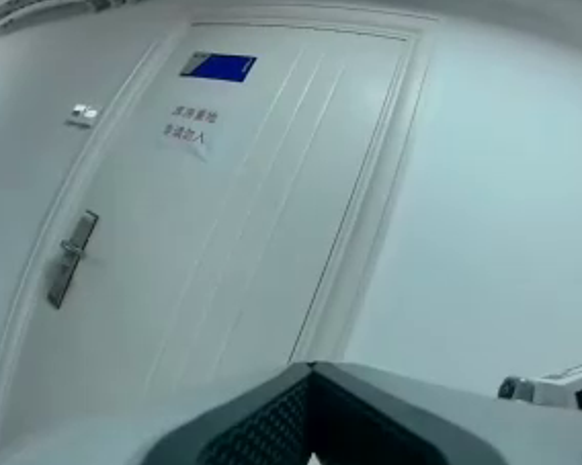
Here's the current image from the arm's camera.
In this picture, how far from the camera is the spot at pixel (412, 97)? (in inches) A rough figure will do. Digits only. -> 31
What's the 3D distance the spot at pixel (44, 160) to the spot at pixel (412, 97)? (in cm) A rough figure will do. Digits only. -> 144
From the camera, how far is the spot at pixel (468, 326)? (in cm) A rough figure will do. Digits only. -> 59
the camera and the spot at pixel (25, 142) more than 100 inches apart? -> Nope
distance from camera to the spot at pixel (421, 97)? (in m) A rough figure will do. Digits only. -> 0.78
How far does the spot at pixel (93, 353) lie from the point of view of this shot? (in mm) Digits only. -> 809
